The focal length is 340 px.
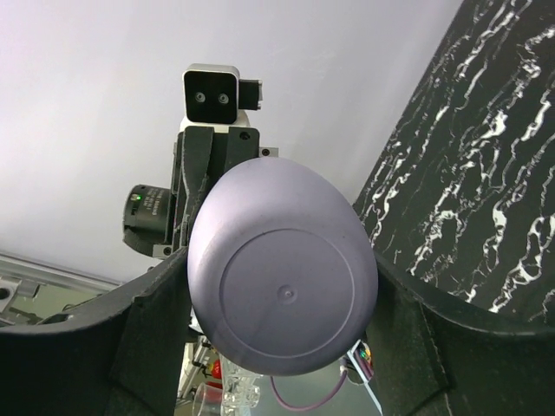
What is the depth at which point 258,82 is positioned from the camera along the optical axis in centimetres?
27.5

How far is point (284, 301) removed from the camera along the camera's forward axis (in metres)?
0.096

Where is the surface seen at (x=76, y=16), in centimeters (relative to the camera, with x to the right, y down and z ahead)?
(-33.8, -32.4, 55.6)

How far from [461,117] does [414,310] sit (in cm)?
54.1

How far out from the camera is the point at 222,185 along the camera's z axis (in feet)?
0.401

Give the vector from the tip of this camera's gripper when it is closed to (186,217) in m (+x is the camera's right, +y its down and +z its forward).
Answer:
(-0.047, -0.016, 0.025)

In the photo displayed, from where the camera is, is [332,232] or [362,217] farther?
[362,217]

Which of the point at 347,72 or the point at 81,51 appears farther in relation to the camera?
the point at 347,72

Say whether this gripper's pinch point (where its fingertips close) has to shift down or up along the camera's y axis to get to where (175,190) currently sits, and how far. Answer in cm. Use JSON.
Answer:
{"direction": "up", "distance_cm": 3.5}

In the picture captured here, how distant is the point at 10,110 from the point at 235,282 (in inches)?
27.16

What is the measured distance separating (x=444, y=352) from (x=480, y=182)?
1.506 feet

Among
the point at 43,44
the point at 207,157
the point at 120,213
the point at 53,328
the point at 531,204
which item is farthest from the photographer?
the point at 120,213

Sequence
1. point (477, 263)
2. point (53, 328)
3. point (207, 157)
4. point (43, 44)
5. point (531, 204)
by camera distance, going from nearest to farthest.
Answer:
point (53, 328)
point (207, 157)
point (531, 204)
point (477, 263)
point (43, 44)

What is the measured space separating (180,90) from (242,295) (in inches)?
24.47

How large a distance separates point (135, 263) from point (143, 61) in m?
0.406

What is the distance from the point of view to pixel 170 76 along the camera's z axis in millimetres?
623

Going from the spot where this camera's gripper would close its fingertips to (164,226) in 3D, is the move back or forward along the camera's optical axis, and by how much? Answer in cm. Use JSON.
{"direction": "forward", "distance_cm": 16.1}

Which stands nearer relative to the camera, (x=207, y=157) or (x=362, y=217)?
(x=207, y=157)

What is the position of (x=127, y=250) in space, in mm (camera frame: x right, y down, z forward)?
(-325, 81, 713)

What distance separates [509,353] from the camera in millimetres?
50

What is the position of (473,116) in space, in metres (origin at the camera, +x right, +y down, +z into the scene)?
(0.291, -0.144, 0.508)

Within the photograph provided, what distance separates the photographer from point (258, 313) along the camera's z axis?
9.7 cm

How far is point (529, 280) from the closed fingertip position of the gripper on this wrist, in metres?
0.344

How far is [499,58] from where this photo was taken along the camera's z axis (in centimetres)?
50.4

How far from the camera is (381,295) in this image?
0.367 feet

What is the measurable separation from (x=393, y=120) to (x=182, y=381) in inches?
47.75

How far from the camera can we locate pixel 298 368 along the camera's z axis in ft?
0.332
